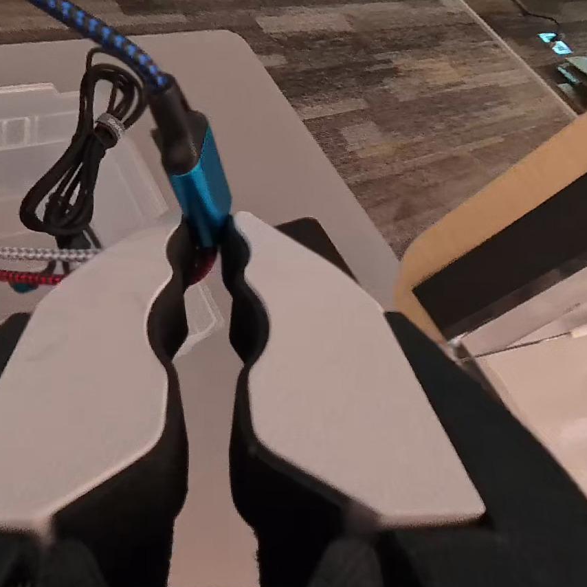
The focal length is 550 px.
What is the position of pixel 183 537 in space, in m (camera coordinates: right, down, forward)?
(-0.075, 0.157, 0.366)

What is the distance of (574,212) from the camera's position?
30.8 centimetres

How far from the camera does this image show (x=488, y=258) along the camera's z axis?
333 mm

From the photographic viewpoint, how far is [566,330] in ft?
1.035

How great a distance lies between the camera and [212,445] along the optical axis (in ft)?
1.323

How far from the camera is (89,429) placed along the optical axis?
0.073 metres

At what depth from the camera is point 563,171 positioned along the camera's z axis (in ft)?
1.014

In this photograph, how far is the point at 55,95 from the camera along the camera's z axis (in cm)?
36.6

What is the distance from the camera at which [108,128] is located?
27.6 centimetres

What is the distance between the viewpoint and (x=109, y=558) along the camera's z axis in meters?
0.072
